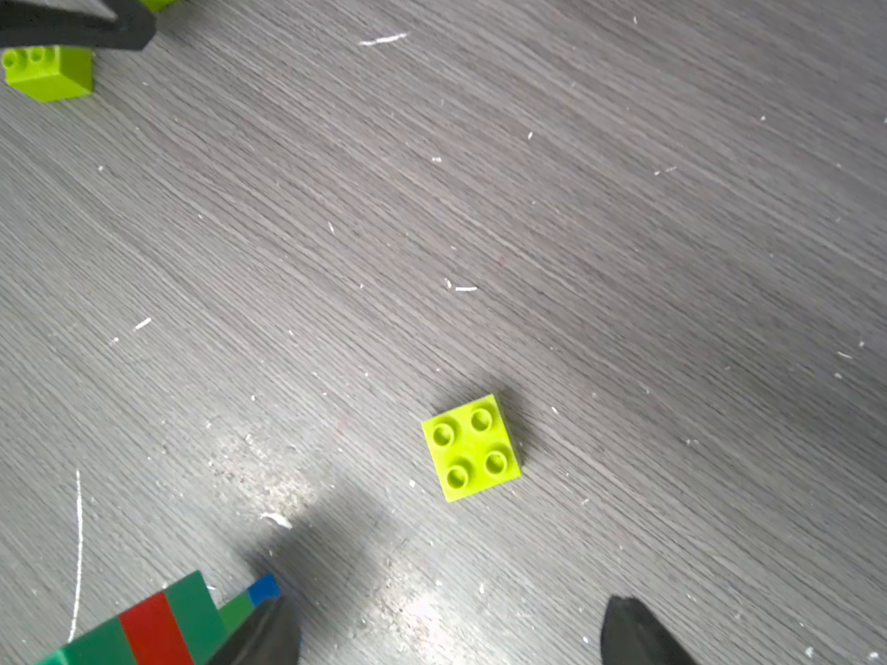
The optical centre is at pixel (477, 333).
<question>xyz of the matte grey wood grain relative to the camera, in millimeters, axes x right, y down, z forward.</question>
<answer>(137, -53, 199)</answer>
